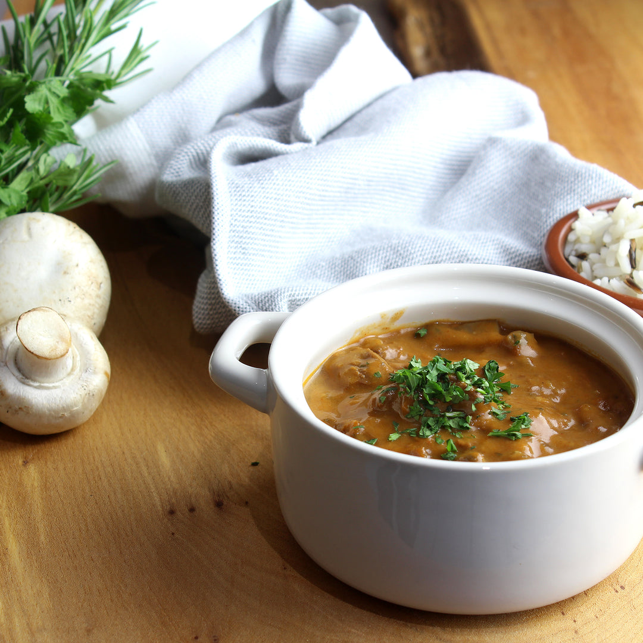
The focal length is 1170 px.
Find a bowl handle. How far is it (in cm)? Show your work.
Location: (233, 352)
Edges: (236, 397), (255, 312)
Size in the image = sqrt((255 - 236)**2 + (397 - 312)**2) = 87 px
Actual size ~ 2.8 cm
Depth = focal length * actual size / size in the image = 1170 * 2.8 / 87 = 37.7 cm
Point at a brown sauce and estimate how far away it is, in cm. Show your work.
Location: (523, 361)
Edges: (304, 387), (633, 402)
Size in the image = sqrt((633 - 304)**2 + (402 - 387)**2) = 329 px
Actual size ~ 10.3 cm
Depth = focal length * actual size / size in the image = 1170 * 10.3 / 329 = 36.6 cm
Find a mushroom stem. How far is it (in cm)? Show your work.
Location: (43, 346)
Edges: (38, 308), (49, 383)
Size in the image = sqrt((49 - 38)**2 + (383 - 308)**2) = 76 px
Actual size ~ 2.7 cm
Depth = focal length * actual size / size in the image = 1170 * 2.7 / 76 = 41.6 cm
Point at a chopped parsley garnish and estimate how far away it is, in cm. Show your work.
Location: (448, 394)
Edges: (380, 398), (527, 413)
Size in the image = sqrt((527 - 380)**2 + (413 - 398)**2) = 148 px
Actual size ~ 4.5 cm
Depth = focal length * actual size / size in the image = 1170 * 4.5 / 148 = 35.6 cm
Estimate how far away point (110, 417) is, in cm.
44.4
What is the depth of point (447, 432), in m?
0.346
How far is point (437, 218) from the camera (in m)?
0.519
